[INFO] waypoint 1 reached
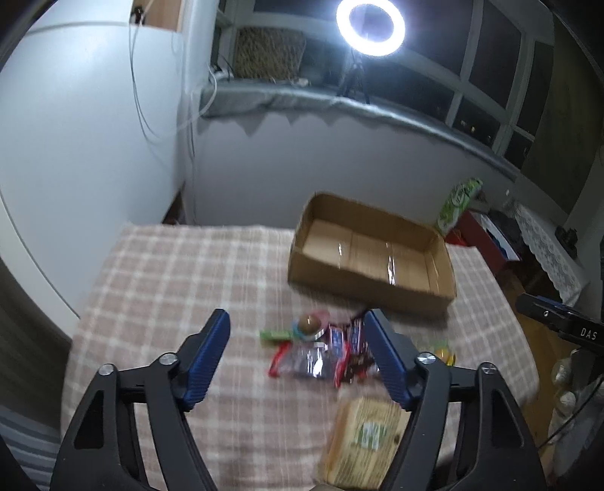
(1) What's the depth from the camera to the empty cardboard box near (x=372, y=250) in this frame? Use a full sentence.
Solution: The estimated depth of the empty cardboard box near (x=372, y=250) from the camera is 16.2 in.
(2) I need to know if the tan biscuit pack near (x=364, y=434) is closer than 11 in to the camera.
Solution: yes
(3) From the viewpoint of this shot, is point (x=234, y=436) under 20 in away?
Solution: yes
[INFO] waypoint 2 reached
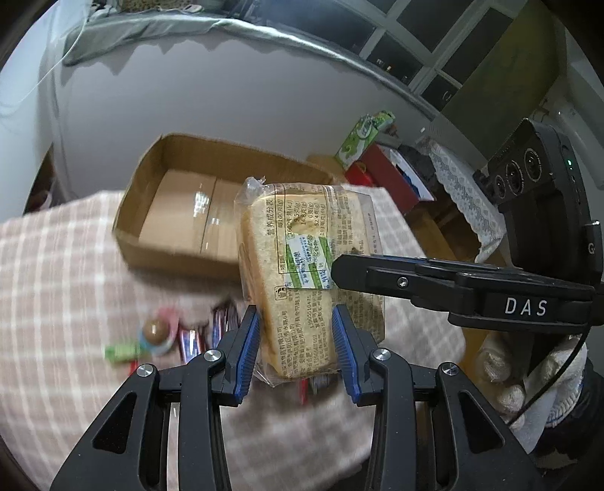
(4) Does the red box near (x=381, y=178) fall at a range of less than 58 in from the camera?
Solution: yes
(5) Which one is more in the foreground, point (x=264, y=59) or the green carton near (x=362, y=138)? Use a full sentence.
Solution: Weighing point (x=264, y=59) against the green carton near (x=362, y=138) for camera distance, the nearer is point (x=264, y=59).
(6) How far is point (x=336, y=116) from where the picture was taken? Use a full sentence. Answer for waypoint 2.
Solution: Point (x=336, y=116) is at a depth of 30.6 in.
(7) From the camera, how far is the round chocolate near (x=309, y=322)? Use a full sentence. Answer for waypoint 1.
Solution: The z-distance from the camera to the round chocolate near (x=309, y=322) is 10.9 in.
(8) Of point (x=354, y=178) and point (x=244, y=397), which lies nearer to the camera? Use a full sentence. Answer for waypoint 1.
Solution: Of point (x=244, y=397) and point (x=354, y=178), the one nearer the lens is point (x=244, y=397).
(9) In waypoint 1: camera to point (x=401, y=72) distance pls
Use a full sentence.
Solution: Measured from the camera, point (x=401, y=72) is 42.4 in away.
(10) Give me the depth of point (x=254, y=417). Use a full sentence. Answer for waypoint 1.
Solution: The distance from the camera to point (x=254, y=417) is 7.7 in.
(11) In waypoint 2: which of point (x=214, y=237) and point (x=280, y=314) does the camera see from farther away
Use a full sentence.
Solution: Of point (x=214, y=237) and point (x=280, y=314), the one with the larger depth is point (x=214, y=237).
